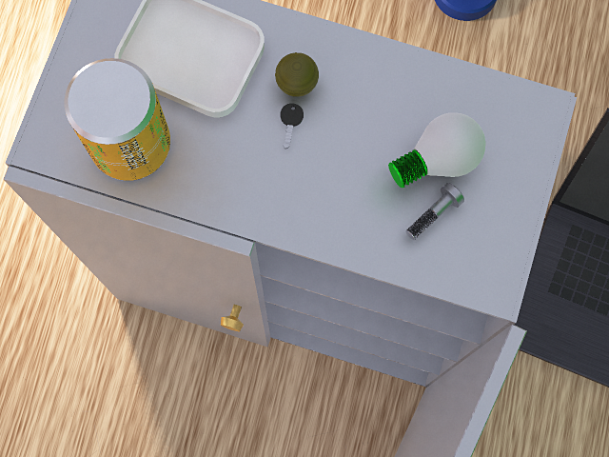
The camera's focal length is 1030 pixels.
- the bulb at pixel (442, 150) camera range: 34.8 inches.
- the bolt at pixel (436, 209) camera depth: 35.6 inches.
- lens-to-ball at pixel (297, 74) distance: 35.9 inches.
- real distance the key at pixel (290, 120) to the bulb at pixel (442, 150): 5.7 inches.
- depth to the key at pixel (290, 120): 36.9 inches.
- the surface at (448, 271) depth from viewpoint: 35.8 inches.
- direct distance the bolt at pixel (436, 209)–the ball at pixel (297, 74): 6.7 inches.
